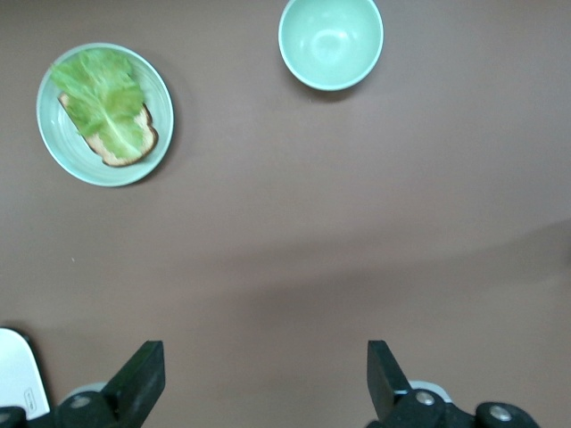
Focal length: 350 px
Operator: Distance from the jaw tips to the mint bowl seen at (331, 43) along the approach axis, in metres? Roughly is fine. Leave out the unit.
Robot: 0.35
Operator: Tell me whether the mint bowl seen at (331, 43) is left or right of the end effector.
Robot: right
